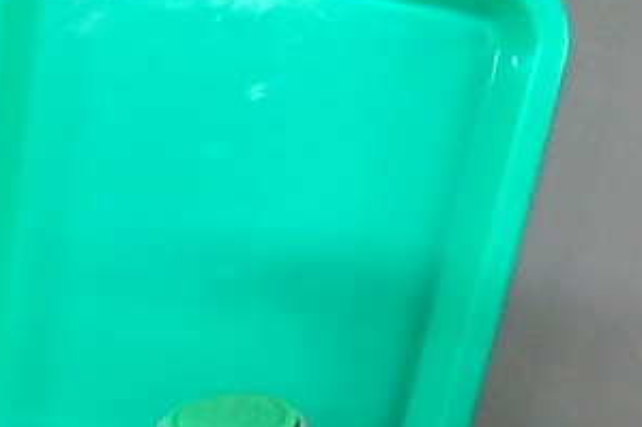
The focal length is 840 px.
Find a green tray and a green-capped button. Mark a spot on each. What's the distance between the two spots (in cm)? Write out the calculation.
Green tray: pixel (250, 129), depth ≈ 40.6 cm
Green-capped button: pixel (222, 425), depth ≈ 15.2 cm
Gap across the image ≈ 10.8 cm
Depth gap = 40.6 − 15.2 = 25.4 cm
Distance = √(gap across the image² + depth gap²) = √(10.8² + 25.4²) = 27.6 cm
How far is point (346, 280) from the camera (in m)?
0.427
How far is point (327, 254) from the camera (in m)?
0.424
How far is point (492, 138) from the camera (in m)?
0.396
